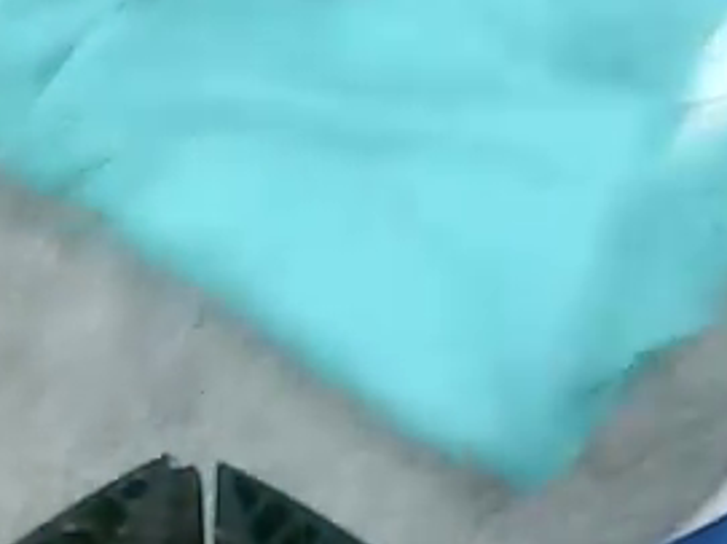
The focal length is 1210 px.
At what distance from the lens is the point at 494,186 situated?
256mm

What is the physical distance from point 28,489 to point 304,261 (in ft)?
0.250

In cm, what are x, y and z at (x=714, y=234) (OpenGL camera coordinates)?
(7.5, 0.8, -26.7)

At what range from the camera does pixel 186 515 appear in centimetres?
12.7

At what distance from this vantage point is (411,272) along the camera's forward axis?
25.7cm

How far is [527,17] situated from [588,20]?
0.013 metres

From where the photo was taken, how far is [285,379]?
0.257 m

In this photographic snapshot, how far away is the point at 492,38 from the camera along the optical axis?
249mm

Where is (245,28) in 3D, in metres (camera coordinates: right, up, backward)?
(-0.023, 0.048, -0.240)

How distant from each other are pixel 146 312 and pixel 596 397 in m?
0.100

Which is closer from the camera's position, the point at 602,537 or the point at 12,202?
the point at 12,202

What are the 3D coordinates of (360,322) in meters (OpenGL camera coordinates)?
(-0.001, -0.011, -0.258)

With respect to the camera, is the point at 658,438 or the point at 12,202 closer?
the point at 12,202

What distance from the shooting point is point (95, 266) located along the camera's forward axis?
245 millimetres

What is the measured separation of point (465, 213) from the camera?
256 mm

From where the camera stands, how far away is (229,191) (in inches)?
9.71

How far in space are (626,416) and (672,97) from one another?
0.070m

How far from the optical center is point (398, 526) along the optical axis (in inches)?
10.59

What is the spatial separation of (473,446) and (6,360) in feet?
0.335

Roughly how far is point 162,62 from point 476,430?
103 mm
